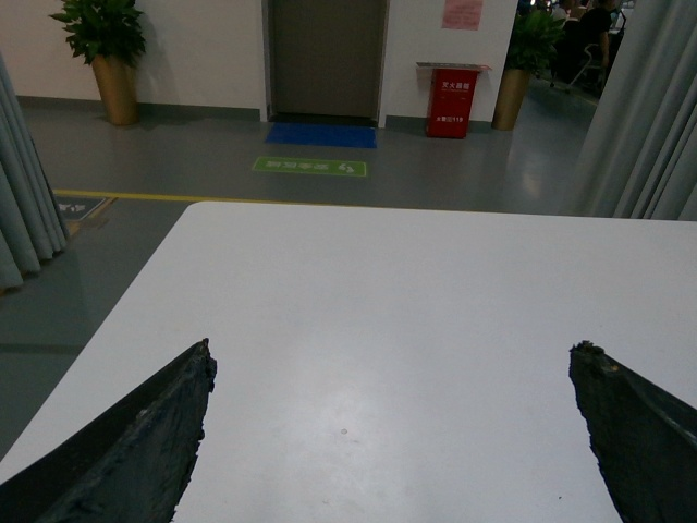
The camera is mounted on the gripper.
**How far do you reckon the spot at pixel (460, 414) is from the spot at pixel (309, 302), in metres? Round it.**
approx. 0.21 m

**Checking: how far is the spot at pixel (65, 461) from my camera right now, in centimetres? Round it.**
approx. 6 cm

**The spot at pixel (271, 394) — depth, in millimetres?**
approx. 375 mm

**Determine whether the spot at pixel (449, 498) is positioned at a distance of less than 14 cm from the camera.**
nope

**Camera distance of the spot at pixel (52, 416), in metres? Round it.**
approx. 0.35 m

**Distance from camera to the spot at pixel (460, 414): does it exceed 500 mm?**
nope

